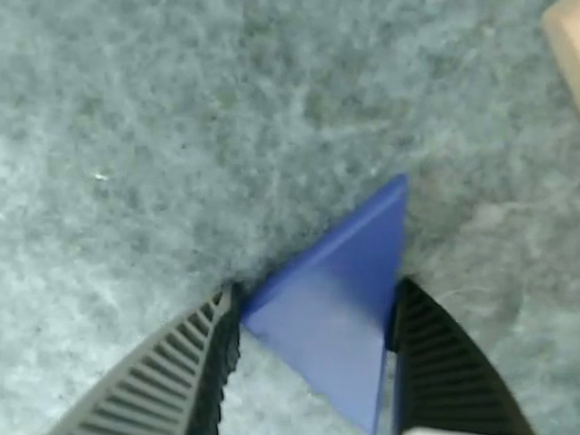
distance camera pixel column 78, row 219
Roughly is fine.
4 inches

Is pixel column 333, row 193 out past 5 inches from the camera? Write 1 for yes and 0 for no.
0

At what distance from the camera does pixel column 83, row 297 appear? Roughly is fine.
5 inches

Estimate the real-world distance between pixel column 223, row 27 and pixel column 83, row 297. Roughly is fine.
3 inches

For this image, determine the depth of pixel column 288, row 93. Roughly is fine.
4 inches

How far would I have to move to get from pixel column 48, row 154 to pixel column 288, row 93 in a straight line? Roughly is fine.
2 inches

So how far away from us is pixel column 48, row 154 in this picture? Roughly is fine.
4 inches

